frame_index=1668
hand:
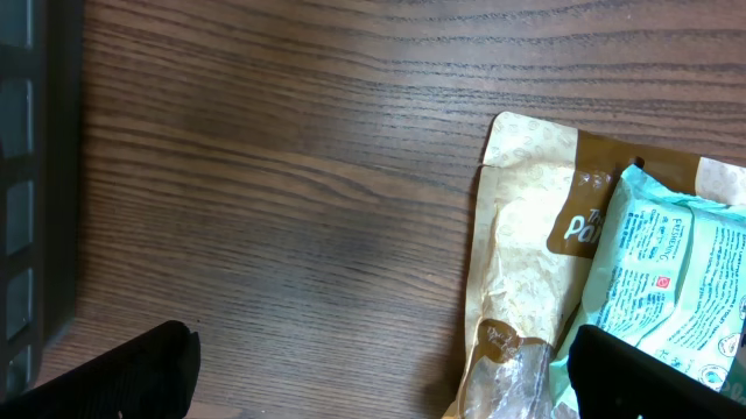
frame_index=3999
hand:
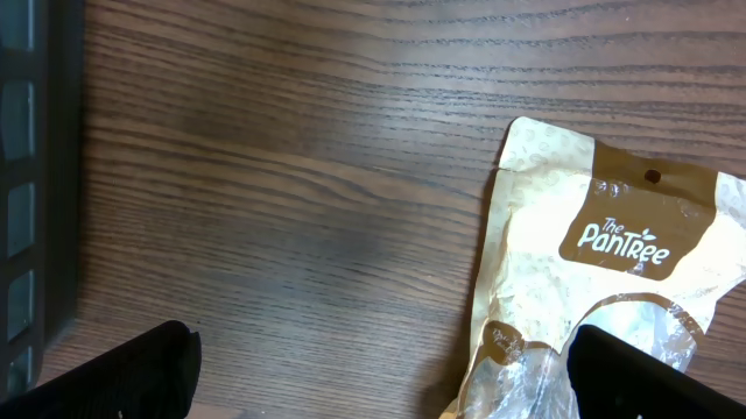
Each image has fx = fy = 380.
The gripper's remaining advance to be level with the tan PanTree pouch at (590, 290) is 0.092m.
